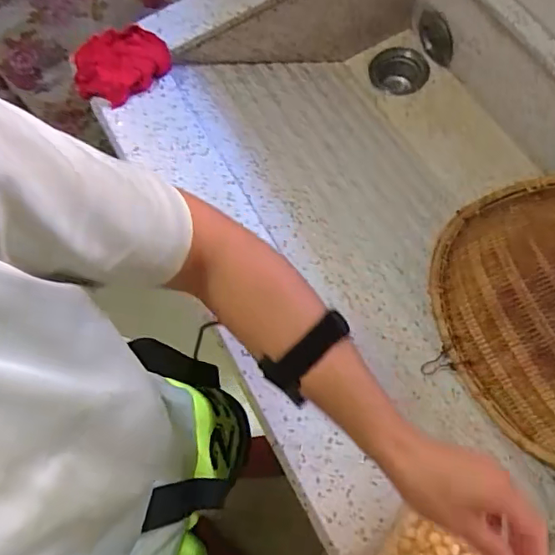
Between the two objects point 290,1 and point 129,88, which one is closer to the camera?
point 129,88

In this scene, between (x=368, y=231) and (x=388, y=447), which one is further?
(x=368, y=231)

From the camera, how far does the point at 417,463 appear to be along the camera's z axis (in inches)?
14.92

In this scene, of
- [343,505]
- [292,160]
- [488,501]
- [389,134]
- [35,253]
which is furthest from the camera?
[389,134]

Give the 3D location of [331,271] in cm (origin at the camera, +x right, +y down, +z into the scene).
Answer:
(6.8, -0.8, 67.7)

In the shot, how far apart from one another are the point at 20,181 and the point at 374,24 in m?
0.831

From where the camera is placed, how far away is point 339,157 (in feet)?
2.668

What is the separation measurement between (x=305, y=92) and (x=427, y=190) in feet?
0.829

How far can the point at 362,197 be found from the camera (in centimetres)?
78.9

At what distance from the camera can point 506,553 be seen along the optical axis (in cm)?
36.9

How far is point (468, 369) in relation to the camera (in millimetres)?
649

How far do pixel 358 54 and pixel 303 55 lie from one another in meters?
0.119

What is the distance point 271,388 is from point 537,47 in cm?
60.7

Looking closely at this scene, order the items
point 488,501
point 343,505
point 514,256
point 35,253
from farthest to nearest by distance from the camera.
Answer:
point 514,256 > point 343,505 > point 488,501 > point 35,253

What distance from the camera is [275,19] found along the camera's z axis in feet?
2.660

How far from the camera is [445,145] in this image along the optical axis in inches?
34.62

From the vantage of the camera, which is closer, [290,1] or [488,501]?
[488,501]

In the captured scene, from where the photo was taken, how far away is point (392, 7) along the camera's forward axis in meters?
0.909

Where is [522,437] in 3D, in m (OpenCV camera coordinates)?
(0.278, 0.181, 0.605)

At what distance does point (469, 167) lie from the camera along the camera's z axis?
0.860 m

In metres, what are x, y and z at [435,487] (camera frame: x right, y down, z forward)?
(0.111, 0.148, 0.376)

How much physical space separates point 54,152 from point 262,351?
198 millimetres

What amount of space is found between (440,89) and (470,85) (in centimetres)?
5.2
